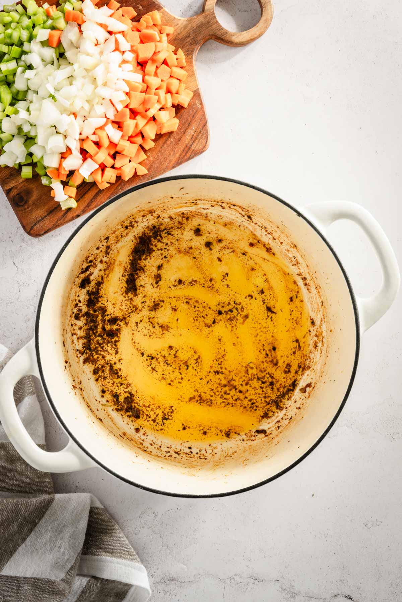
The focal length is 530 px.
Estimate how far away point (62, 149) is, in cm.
46.9
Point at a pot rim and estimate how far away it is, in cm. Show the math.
Location: (283, 203)
Edge pixels: (124, 191), (273, 480)
Apparent span = √((273 - 124)² + (480 - 191)²) = 325 px
True span ≈ 24.5 cm
Depth = focal length · true span / apparent span = 530 · 24.5 / 325 = 40.0 cm
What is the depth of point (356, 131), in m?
0.516
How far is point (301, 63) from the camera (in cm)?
51.0
